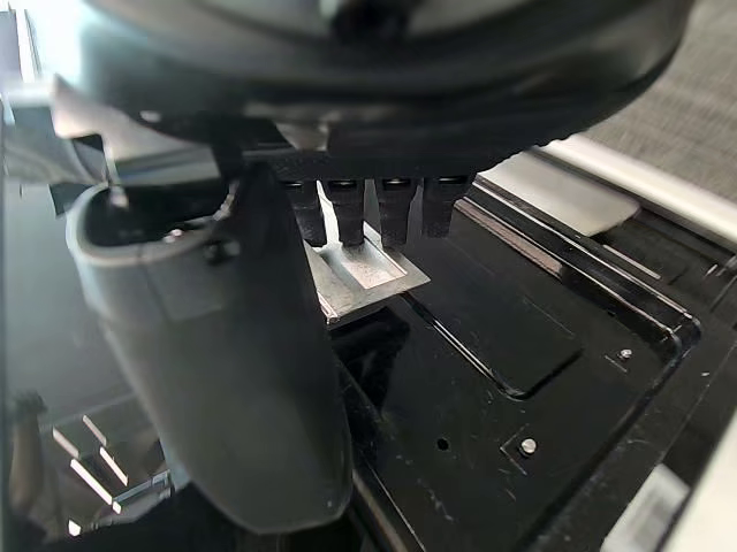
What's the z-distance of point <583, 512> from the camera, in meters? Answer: The distance between the lens and point <583, 512> is 0.110 m.
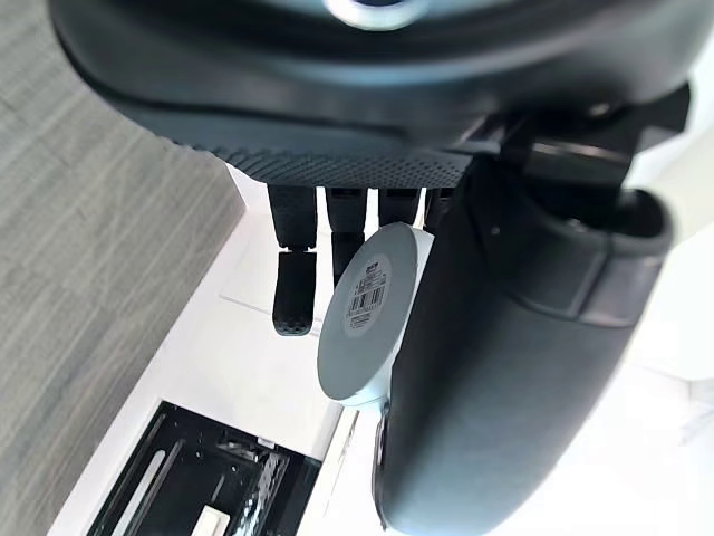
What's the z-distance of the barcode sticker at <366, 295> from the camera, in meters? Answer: The distance between the lens and the barcode sticker at <366, 295> is 0.111 m.
